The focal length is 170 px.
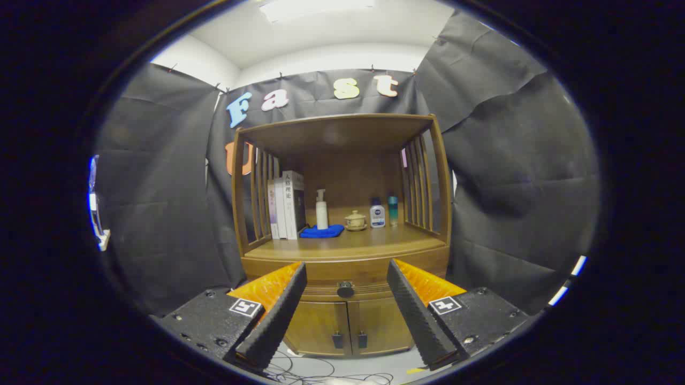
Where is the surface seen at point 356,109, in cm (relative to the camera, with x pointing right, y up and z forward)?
(6.9, 72.1, 112.0)

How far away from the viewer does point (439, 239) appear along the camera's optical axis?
0.41m

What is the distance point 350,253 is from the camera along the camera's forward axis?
1.322 ft

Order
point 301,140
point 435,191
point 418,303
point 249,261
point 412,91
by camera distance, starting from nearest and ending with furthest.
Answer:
point 418,303 → point 249,261 → point 301,140 → point 435,191 → point 412,91

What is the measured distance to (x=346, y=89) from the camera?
112.6 centimetres

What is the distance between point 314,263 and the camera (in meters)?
0.36

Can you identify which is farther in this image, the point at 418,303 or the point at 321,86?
the point at 321,86

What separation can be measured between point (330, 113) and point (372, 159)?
0.64m

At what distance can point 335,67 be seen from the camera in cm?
115.8

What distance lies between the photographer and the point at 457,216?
92.9 cm

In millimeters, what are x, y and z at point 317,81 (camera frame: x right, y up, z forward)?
(-250, 1102, 1123)

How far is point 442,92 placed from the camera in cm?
84.0

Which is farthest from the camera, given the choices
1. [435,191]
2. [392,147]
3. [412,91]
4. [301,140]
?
[412,91]

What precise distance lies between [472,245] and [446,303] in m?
1.00

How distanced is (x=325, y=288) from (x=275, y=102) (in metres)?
1.40

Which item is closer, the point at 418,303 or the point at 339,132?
the point at 418,303

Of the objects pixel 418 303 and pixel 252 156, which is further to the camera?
pixel 252 156

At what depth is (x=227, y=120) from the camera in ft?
3.36

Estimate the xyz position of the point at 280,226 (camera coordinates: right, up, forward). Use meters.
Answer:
(-0.237, -0.126, 0.568)

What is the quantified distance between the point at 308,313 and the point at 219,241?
1.01 m

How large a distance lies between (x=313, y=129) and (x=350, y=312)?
1.937ft

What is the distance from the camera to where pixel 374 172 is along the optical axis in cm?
73.8

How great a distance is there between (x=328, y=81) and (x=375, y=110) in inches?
21.03
